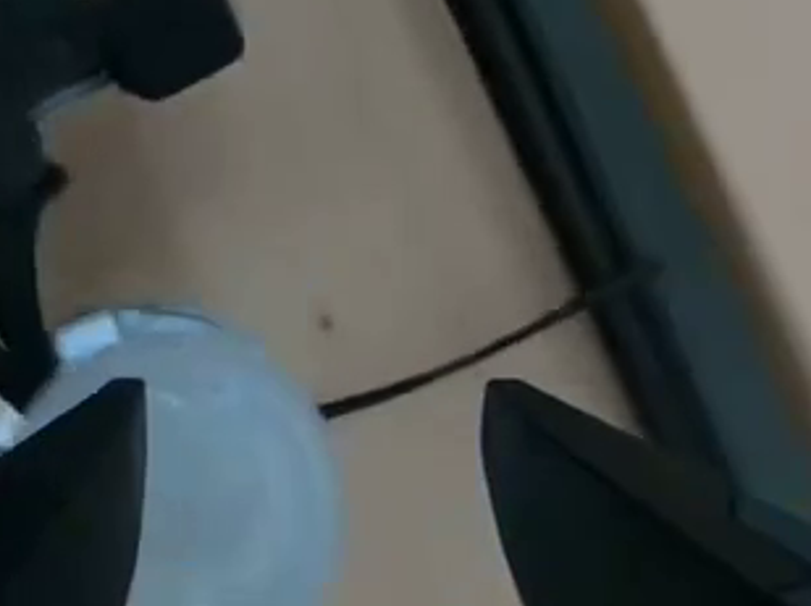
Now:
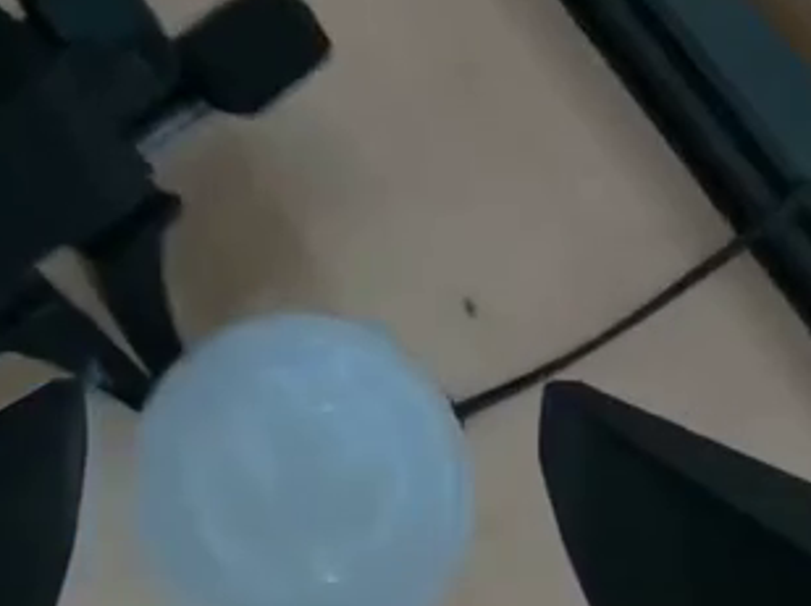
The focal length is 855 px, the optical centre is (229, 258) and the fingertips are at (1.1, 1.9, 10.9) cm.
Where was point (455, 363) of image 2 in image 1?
[305, 374]
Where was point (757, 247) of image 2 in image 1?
[593, 310]
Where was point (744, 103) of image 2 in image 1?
[607, 177]
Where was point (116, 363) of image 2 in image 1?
out of view
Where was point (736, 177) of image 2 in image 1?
[585, 241]
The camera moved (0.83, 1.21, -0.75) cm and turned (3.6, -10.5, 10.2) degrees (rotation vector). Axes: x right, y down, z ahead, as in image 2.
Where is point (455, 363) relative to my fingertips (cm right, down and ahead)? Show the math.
Same point in image 1: (305, 374)
Lens distortion: small
Corrected for the turn = (305, 374) rotated by (-3.6, 10.5, -10.2) degrees = (494, 404)
Parallax in y = 404 - 363 = 41 px
Pixels from centre = 404 - 258 = 146 px
Depth = (focal length × move down - pixels from centre × move ahead) / parallax = (855 × 1.21 - 146 × (-0.75)) / 41 = (1034.55 - (-109.5)) / 41 = 1144.05 / 41 = 27.9 cm
Right of the camera = (x - centre x) × depth / focal length = (455 - 229) × 27.9 / 855 = 7.4 cm
Down from the camera = (y - centre y) × depth / focal length = (363 - 258) × 27.9 / 855 = 3.4 cm
Offset = (right, down, depth) - fingertips = (7.4, 3.4, 27.9) - (1.1, 1.9, 10.9) = (6.3, 1.5, 17.0) cm
Between the fingers? no
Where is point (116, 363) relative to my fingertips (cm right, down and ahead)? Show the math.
Same point in image 1: out of view, so can't triangulate
Depth ≈ 24.0 cm
Right of the camera = (x - centre x) × depth / focal length = (116 - 229) × 24.0 / 855 = -3.2 cm
Down from the camera = (y - centre y) × depth / focal length = (363 - 258) × 24.0 / 855 = 2.9 cm
Offset = (right, down, depth) - fingertips = (-3.2, 2.9, 24.0) - (1.1, 1.9, 10.9) = (-4.3, 1.0, 13.1) cm
Between the fingers? no
